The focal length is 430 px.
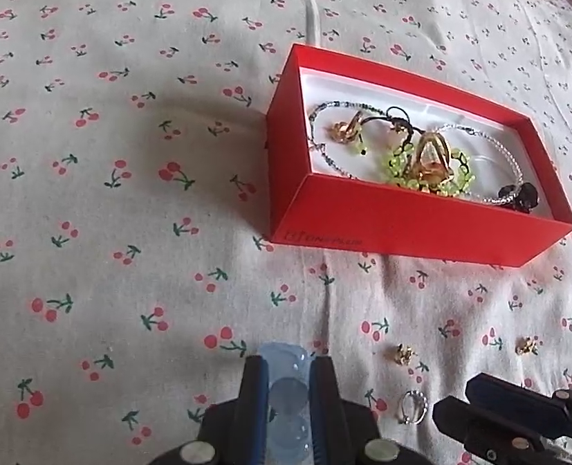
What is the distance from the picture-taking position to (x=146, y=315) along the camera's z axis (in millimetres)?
176

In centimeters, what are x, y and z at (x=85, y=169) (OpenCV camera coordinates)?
(-10.1, -3.3, 19.7)

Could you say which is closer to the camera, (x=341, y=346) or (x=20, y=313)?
(x=20, y=313)

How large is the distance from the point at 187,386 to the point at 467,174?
0.18m

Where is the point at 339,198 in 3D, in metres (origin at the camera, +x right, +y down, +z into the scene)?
(0.023, -0.015, 0.183)

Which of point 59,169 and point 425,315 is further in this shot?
point 425,315

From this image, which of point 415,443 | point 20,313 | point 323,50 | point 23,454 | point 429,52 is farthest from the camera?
point 429,52

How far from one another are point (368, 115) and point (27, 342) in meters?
0.21

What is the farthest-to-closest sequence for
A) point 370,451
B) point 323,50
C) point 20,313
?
point 323,50 > point 20,313 > point 370,451

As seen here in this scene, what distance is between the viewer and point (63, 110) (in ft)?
0.69

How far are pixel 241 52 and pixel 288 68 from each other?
0.07 metres

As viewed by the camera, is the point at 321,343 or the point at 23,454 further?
the point at 321,343

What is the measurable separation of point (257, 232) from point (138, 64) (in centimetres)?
13.7

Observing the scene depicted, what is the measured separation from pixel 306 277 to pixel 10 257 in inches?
5.63

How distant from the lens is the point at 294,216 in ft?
0.64

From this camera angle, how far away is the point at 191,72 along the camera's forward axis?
0.25 m

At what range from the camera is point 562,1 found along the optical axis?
0.59 meters

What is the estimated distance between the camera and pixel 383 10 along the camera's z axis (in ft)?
1.16

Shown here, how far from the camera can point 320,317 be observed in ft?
0.66

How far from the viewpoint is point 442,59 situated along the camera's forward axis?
1.074ft

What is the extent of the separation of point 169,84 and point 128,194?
0.08 metres

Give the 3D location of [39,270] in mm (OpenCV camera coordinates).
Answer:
(-111, 16, 169)

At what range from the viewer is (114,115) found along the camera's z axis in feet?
0.71
